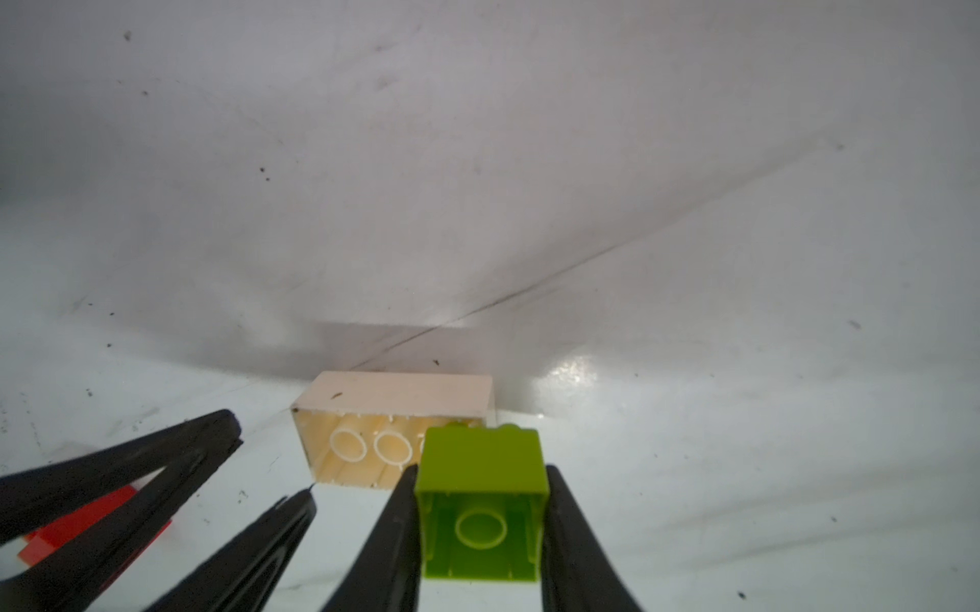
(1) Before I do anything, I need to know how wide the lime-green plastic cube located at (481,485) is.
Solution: 3.0 cm
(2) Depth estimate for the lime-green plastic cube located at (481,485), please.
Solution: 8.0 cm
